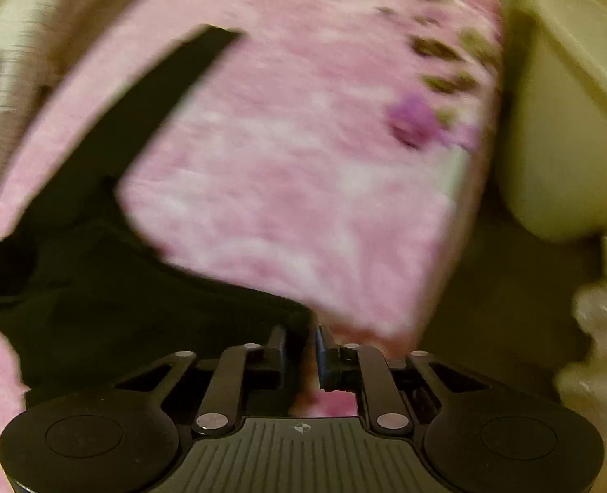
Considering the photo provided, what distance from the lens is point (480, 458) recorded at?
0.040 meters

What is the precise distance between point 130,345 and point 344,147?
9.23 inches

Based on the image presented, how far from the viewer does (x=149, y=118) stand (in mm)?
334

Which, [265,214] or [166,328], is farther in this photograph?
[265,214]

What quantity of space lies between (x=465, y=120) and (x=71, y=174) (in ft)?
1.592

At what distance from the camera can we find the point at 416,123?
0.244 metres

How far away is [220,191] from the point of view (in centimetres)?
26.3

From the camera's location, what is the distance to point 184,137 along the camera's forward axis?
304 mm

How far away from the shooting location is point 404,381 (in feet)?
0.266

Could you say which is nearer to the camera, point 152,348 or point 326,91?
point 152,348

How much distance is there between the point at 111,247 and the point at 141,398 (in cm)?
25.3

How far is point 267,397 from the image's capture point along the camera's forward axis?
0.170m

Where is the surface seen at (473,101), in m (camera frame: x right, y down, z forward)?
(0.164, -0.142, 0.242)

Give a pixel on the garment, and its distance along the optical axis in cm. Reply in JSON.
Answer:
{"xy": [117, 294], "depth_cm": 22.6}

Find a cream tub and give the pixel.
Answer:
(558, 138)

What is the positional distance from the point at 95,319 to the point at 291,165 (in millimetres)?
216

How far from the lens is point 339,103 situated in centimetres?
26.8

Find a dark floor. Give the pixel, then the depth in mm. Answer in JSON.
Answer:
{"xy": [488, 303], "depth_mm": 673}

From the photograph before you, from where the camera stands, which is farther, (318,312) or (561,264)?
(561,264)

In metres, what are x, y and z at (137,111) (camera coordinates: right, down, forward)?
(-0.225, -0.187, 0.348)
